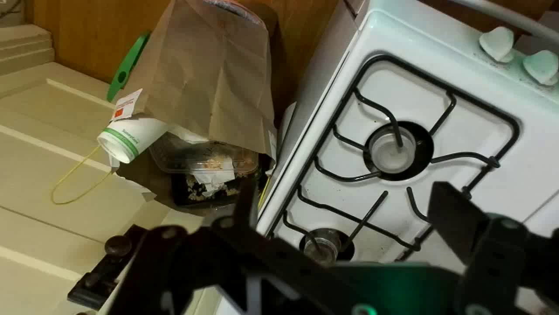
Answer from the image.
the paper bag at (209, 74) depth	60 cm.
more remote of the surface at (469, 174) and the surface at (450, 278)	The surface at (469, 174).
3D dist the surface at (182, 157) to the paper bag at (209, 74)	23 cm.
